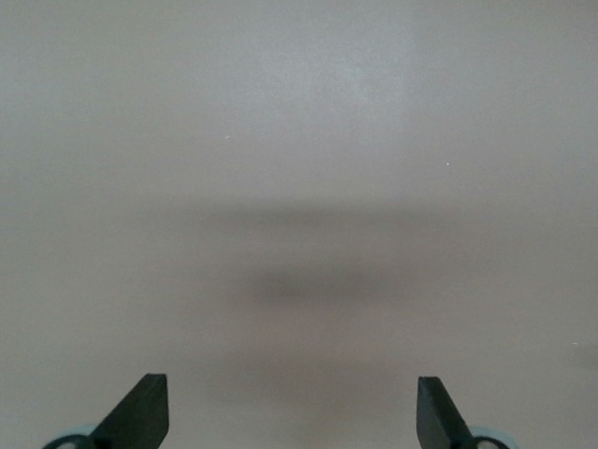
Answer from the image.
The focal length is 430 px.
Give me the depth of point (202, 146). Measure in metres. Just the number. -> 0.54
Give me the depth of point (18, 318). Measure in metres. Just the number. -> 0.60
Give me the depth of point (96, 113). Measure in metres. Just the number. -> 0.54
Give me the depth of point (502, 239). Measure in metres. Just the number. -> 0.54
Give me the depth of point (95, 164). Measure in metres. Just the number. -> 0.55
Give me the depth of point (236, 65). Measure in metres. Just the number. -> 0.51
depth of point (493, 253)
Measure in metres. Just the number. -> 0.54
